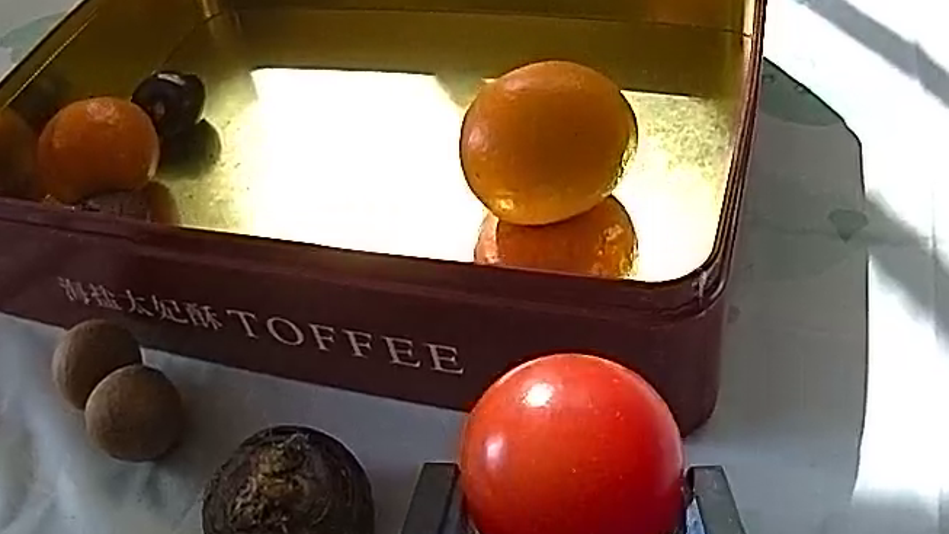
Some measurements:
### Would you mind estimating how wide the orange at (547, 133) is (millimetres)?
Approximately 39 mm.

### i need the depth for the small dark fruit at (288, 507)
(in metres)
Approximately 0.170 m.

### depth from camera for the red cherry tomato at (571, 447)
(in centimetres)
Approximately 10.6 cm.

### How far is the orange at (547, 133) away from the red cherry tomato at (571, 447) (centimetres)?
Approximately 9.9 cm.

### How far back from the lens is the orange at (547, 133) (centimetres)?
Approximately 19.1 cm.

